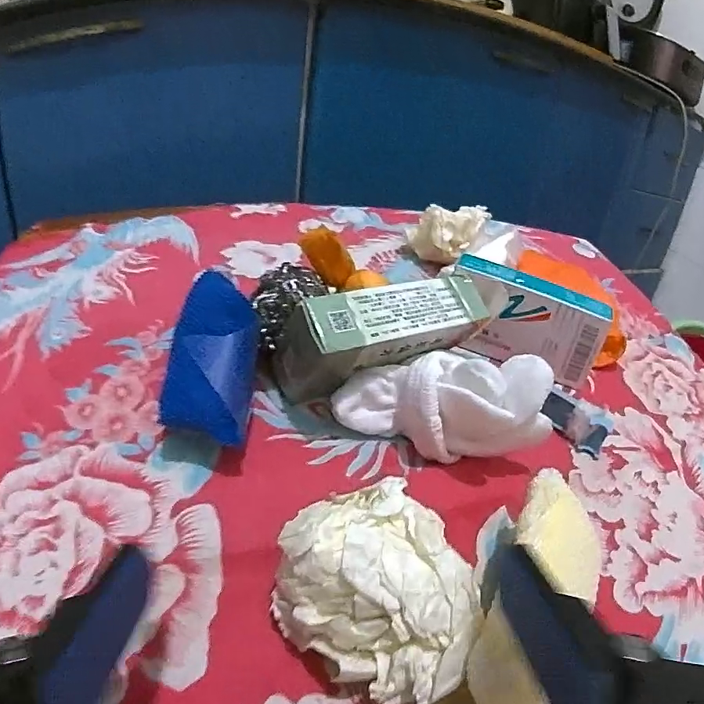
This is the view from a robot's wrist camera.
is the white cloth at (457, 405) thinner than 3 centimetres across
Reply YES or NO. NO.
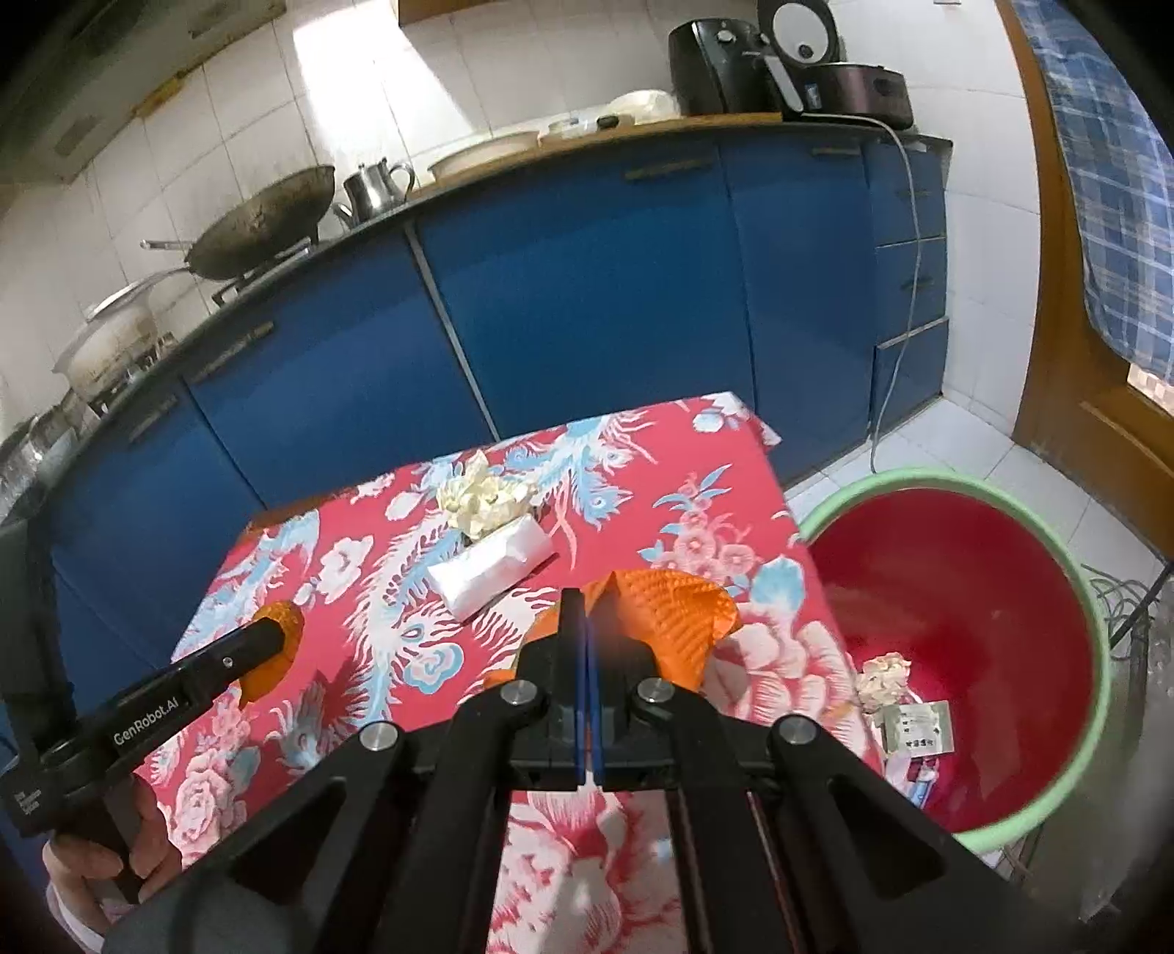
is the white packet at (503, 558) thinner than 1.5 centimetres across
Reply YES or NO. NO.
